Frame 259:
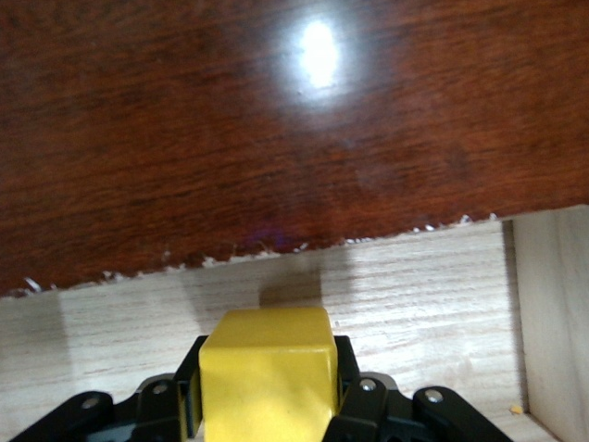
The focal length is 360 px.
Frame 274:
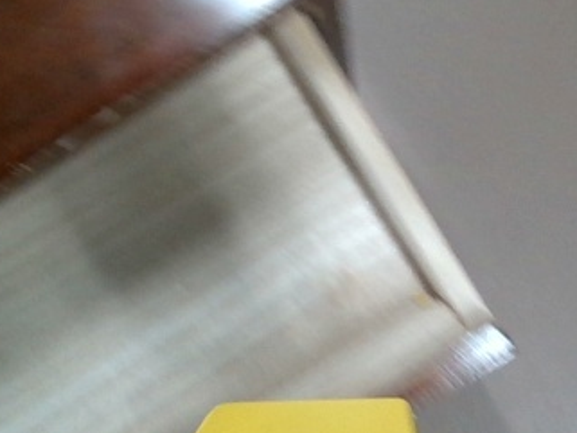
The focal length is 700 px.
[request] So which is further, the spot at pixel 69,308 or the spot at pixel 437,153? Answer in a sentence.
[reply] Out of the spot at pixel 69,308 and the spot at pixel 437,153, the one further from the camera is the spot at pixel 437,153.
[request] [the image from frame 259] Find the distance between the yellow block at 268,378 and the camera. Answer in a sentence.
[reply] Measured from the camera, the yellow block at 268,378 is 0.126 meters away.
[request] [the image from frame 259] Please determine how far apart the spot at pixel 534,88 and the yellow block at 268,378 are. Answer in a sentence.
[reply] The vector from the spot at pixel 534,88 to the yellow block at 268,378 has a length of 0.122 meters.
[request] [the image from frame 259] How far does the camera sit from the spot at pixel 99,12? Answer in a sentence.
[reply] The spot at pixel 99,12 lies at roughly 0.096 meters from the camera.
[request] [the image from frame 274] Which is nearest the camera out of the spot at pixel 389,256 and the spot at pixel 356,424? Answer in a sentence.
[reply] Of the spot at pixel 389,256 and the spot at pixel 356,424, nearest the camera position is the spot at pixel 356,424.
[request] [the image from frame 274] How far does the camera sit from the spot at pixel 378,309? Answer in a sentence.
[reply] Seen from the camera, the spot at pixel 378,309 lies at a depth of 0.309 meters.
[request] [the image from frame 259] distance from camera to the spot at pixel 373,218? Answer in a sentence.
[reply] Measured from the camera, the spot at pixel 373,218 is 0.097 meters away.
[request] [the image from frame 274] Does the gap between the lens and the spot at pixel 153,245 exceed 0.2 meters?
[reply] yes
